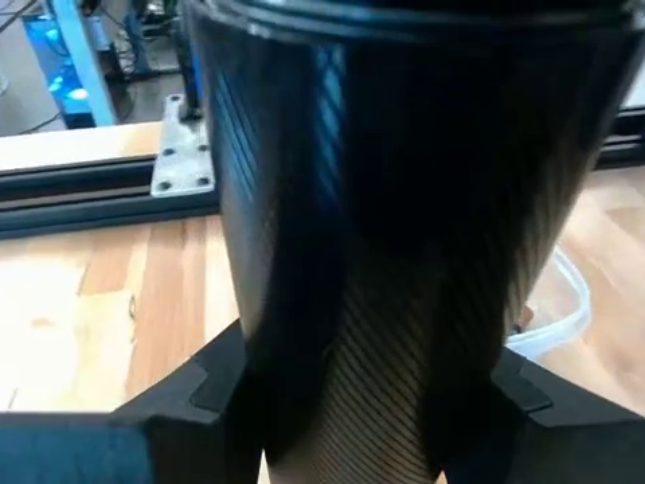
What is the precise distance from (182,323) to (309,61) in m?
0.247

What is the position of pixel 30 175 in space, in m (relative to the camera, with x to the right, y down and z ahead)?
(-0.247, -0.056, 0.352)

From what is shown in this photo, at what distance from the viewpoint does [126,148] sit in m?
0.411

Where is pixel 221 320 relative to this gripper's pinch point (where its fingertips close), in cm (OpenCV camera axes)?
(-6.7, 2.9, 15.6)

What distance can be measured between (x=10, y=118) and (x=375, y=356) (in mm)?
2771

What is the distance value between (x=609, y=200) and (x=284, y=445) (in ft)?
1.200

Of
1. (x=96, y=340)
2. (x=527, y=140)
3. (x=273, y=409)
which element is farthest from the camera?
(x=96, y=340)

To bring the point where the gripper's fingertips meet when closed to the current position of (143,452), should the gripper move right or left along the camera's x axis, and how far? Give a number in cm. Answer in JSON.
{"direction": "left", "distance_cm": 1.9}

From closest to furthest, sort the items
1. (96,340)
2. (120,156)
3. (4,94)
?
(96,340)
(120,156)
(4,94)

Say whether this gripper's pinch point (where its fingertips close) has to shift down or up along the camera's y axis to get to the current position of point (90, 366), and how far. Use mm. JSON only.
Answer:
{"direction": "down", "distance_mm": 52}

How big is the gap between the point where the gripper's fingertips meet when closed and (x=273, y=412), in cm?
3.7

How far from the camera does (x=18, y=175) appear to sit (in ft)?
1.158

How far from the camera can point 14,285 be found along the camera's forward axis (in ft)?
0.947

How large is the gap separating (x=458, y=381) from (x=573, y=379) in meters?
0.209

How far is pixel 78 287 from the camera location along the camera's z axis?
0.287 metres

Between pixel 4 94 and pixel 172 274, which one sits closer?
pixel 172 274

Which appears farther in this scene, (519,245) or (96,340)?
(96,340)

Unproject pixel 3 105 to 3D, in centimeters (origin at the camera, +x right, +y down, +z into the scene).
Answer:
(-170.0, -72.6, 221.1)

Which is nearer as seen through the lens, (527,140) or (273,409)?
(527,140)

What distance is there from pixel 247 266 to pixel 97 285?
0.268m

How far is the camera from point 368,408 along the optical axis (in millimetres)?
67

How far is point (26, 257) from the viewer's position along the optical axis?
0.309m

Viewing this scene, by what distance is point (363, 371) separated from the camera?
64 millimetres

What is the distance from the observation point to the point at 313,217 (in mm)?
52

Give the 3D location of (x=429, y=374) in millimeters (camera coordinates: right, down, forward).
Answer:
(16, 19, 65)

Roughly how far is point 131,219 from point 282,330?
0.304 metres

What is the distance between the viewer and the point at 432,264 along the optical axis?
0.177 ft
